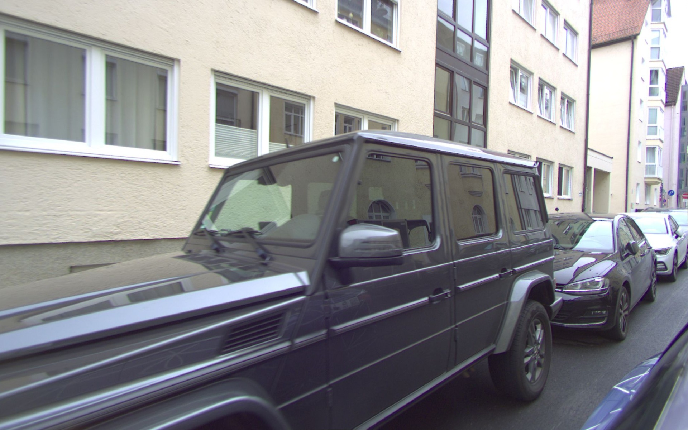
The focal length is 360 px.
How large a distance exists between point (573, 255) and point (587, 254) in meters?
0.15

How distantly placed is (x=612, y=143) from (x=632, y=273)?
24.8 metres

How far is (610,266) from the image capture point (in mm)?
4054

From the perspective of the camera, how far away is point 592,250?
14.7ft

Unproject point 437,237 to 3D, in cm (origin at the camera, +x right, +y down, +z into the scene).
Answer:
(84, 22, 304)

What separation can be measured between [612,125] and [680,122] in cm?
1969

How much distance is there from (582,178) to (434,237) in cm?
1622

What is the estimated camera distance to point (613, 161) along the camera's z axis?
19.1 m

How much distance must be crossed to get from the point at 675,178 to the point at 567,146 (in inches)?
1267

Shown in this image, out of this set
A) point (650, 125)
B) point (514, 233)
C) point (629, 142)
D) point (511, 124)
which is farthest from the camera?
point (650, 125)

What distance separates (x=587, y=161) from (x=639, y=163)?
11.8 metres

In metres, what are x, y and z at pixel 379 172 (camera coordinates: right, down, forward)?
(0.17, -0.16, 1.52)

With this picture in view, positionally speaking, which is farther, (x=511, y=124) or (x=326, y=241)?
(x=511, y=124)

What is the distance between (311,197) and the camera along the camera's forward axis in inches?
124

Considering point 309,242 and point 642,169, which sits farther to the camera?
point 642,169

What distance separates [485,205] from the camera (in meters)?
2.71

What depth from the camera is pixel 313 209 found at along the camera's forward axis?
10.5 feet

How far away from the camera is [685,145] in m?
37.5

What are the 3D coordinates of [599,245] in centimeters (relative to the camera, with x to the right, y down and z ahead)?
(360, 47, 492)

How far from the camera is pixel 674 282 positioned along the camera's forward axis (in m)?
7.38

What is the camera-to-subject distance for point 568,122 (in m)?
15.3

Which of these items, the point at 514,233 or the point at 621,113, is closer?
the point at 514,233

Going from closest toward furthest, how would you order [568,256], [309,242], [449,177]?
[449,177] < [309,242] < [568,256]
